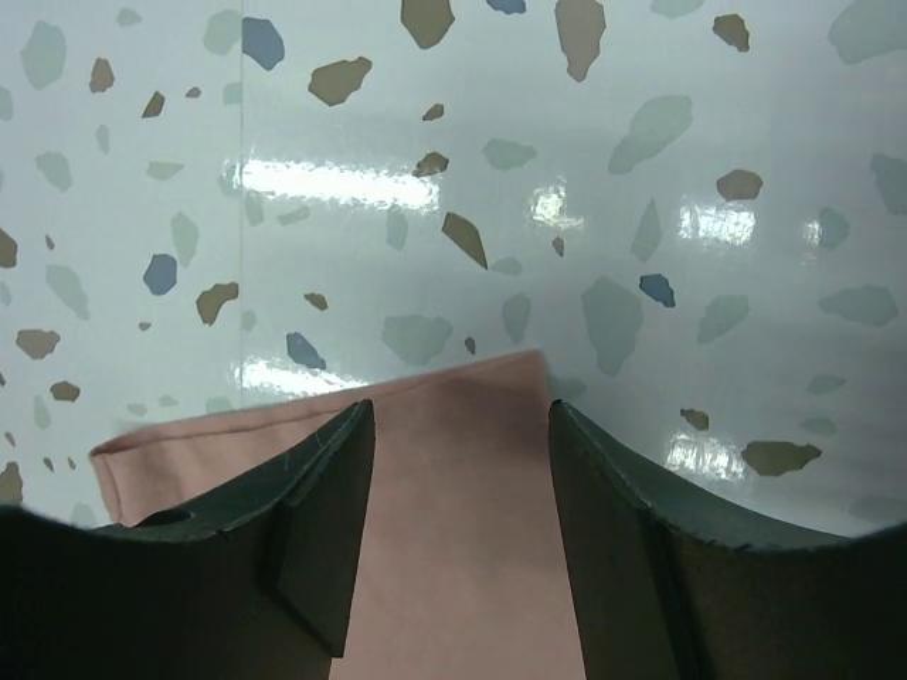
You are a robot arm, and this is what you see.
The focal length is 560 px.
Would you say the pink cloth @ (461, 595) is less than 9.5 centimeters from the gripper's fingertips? yes
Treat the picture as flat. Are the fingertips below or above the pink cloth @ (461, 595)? above
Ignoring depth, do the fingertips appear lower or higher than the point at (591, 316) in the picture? lower
